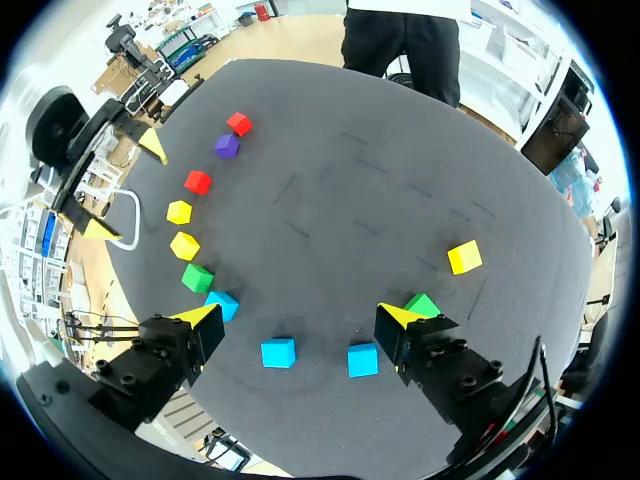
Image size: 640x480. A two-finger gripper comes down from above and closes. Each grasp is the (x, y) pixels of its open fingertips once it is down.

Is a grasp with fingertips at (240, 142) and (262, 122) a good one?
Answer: No

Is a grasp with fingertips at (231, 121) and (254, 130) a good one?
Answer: Yes

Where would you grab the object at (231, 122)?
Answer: [[227, 135], [248, 116]]

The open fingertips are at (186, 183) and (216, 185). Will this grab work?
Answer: Yes

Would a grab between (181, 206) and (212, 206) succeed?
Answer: No

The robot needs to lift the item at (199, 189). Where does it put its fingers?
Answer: [[192, 202], [209, 168]]

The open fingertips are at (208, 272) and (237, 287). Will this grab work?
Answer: No

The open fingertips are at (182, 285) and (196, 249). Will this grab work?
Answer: No

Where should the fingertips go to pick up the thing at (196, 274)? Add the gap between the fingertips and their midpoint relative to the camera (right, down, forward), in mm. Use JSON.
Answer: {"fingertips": [[190, 294], [208, 258]], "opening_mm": 64, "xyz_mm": [-158, 65, 278]}

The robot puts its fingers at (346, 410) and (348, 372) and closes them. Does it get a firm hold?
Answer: No

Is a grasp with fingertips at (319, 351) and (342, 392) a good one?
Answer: No

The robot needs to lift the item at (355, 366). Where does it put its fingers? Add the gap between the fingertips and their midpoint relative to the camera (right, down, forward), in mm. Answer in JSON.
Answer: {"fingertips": [[339, 359], [385, 353]], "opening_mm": 52, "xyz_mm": [62, 139, 202]}

